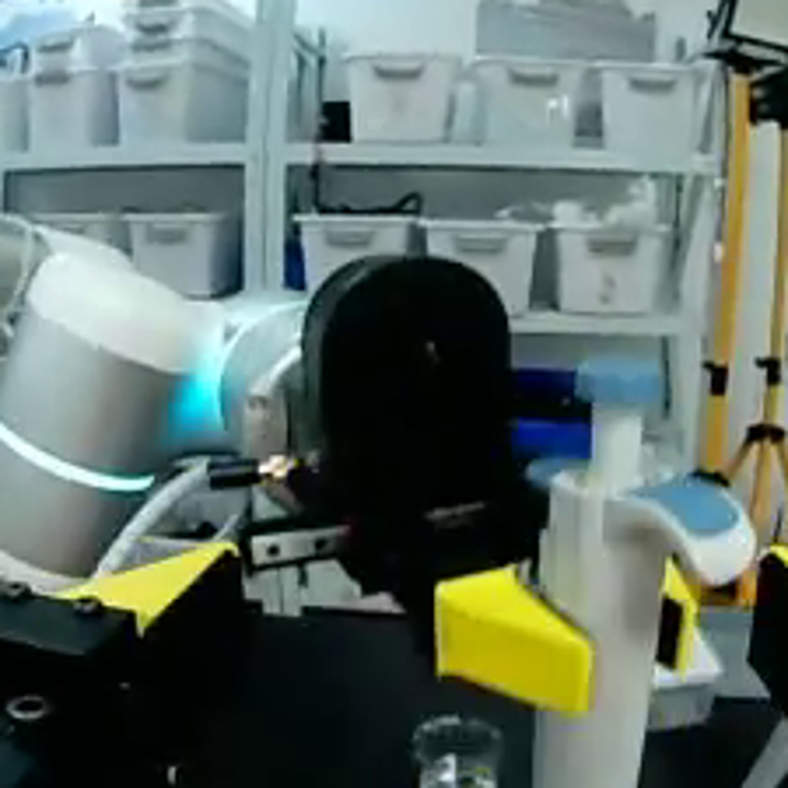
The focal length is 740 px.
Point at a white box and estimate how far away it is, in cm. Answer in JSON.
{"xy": [611, 264], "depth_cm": 181.2}
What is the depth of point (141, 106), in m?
1.803
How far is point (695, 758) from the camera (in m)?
0.539
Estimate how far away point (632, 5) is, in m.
2.320
